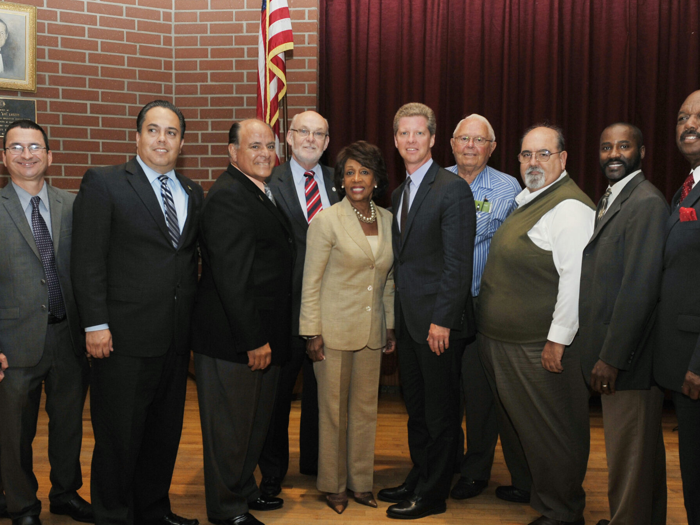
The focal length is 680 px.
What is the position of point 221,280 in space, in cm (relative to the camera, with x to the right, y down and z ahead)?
(-51, 7, 270)

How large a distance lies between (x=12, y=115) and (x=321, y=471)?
4002mm

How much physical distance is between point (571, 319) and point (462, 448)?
39.2 inches

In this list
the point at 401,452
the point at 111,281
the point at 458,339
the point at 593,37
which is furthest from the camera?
the point at 593,37

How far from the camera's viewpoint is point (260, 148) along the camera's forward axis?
2.84 metres

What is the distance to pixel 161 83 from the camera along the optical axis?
19.1 feet

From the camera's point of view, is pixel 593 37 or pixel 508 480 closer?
pixel 508 480

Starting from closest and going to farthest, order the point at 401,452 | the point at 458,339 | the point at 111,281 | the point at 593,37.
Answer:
the point at 111,281 < the point at 458,339 < the point at 401,452 < the point at 593,37

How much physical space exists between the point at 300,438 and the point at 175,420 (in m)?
0.95

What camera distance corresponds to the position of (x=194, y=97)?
19.1 ft

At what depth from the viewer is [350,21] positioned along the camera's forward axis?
224 inches

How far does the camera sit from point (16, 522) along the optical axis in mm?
2762

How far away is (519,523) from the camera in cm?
302

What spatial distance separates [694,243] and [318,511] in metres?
1.95

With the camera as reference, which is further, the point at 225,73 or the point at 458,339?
the point at 225,73

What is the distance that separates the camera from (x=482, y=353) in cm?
311

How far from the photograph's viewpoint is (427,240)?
2935 mm

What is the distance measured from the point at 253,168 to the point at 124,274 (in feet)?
2.26

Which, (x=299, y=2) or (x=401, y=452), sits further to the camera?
(x=299, y=2)

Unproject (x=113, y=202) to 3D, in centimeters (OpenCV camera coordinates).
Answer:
(-88, -22, 254)

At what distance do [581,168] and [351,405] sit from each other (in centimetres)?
349

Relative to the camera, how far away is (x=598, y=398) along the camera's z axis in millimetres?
5129

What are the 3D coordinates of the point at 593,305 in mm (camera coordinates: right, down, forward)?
(902, 162, 2537)
